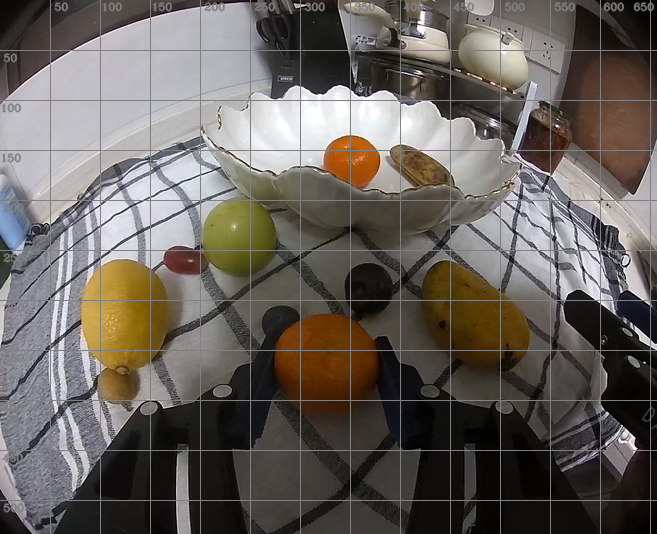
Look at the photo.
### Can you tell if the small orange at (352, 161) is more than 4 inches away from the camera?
Yes

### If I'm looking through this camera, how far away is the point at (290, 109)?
~10.9 inches

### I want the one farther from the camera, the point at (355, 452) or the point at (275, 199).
The point at (275, 199)

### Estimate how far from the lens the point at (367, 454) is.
~3.8 inches

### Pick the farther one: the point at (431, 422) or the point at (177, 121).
The point at (177, 121)

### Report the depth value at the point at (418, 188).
~4.5 inches

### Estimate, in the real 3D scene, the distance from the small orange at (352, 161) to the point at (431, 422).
~7.4 inches

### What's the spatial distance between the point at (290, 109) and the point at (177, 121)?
~9.1 inches

